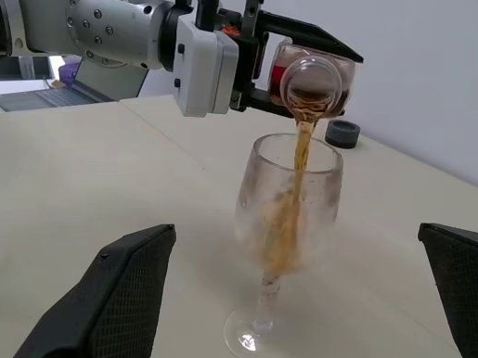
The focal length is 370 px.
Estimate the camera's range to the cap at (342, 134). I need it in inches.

The estimated depth of the cap at (342, 134) from the camera is 26.7 inches.

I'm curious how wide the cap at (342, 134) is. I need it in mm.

The estimated width of the cap at (342, 134) is 58 millimeters.

